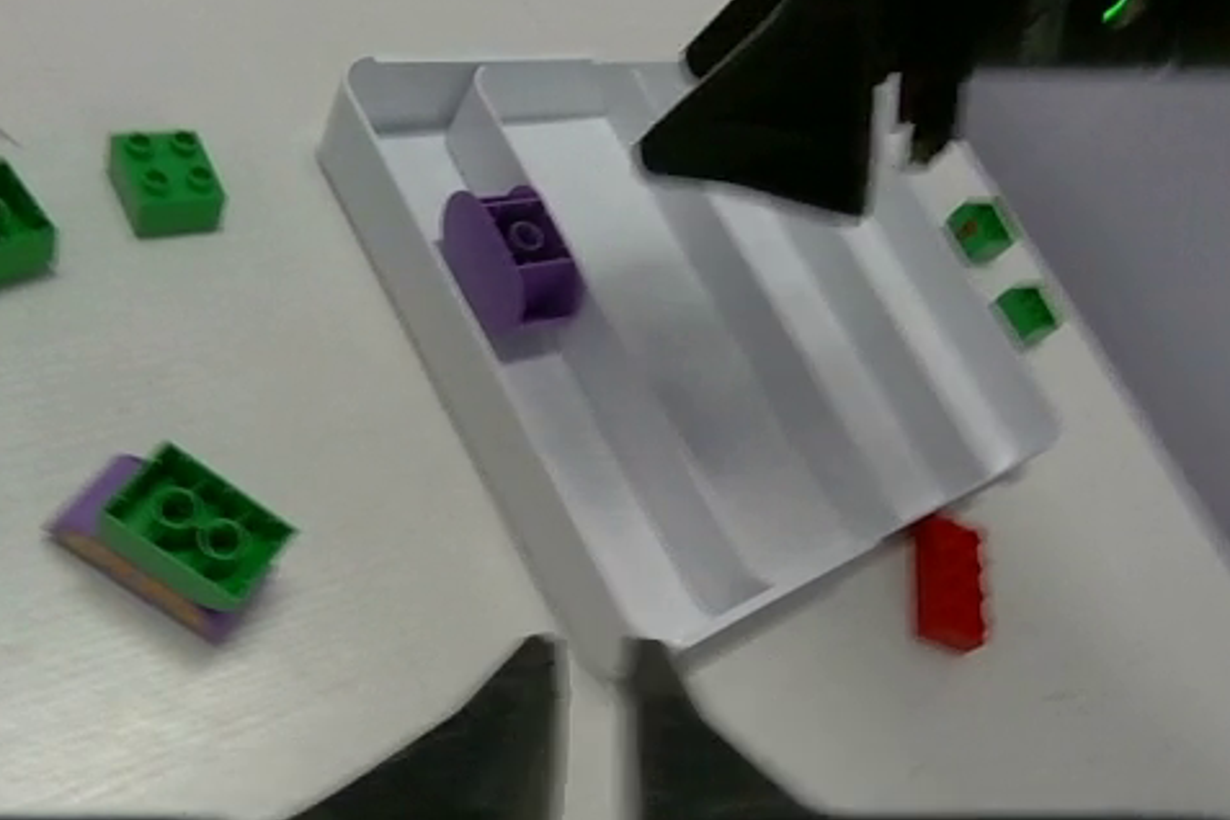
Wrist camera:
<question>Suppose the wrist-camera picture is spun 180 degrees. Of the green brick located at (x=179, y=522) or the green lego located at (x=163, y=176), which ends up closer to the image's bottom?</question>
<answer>The green lego</answer>
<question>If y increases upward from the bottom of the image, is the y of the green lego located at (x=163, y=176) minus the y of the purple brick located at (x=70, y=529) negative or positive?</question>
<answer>Positive</answer>
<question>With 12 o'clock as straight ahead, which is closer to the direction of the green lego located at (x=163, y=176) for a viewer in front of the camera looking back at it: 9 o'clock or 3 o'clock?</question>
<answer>3 o'clock</answer>
